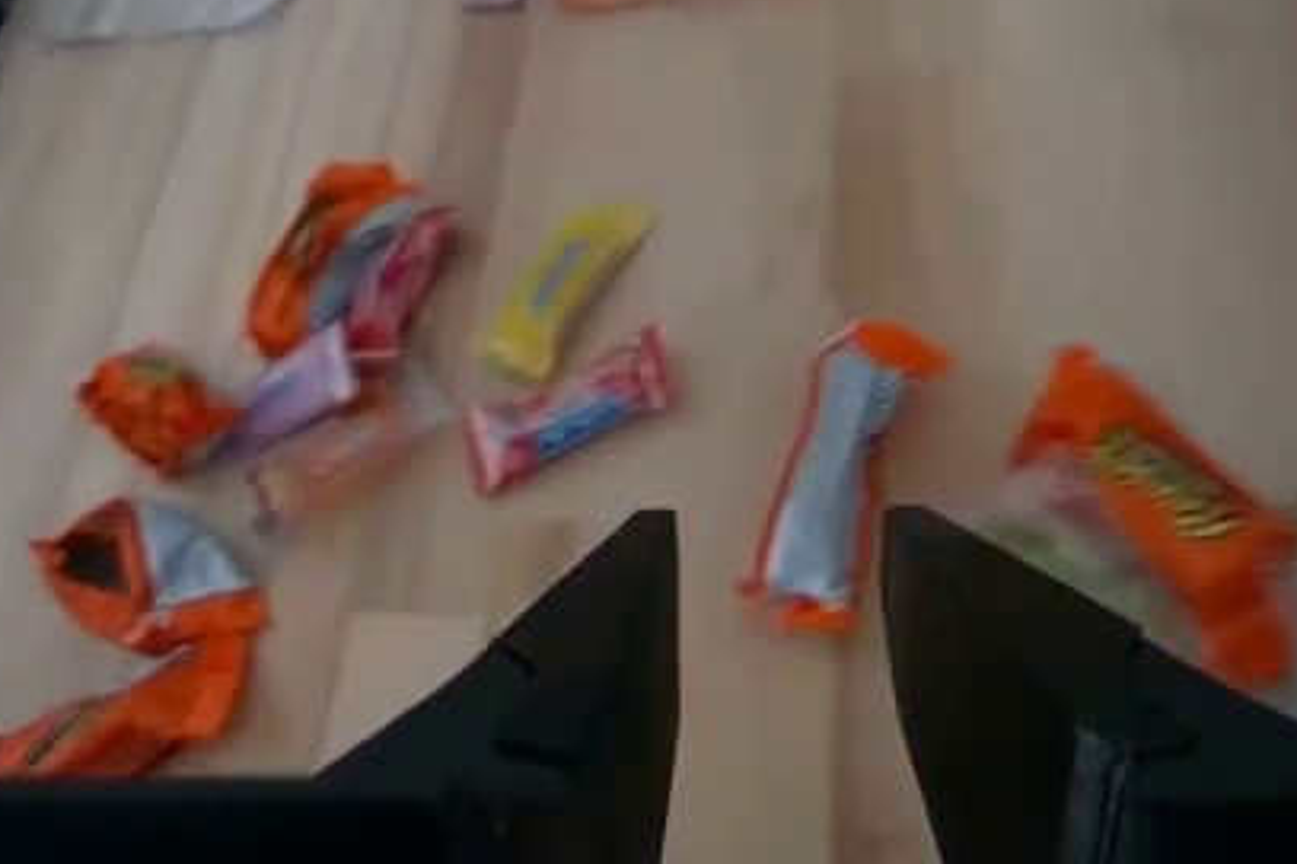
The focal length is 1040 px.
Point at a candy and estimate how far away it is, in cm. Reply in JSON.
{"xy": [527, 432], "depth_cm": 28.4}
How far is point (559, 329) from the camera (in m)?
0.30
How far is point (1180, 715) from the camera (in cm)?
6.3
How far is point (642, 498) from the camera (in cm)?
27.5
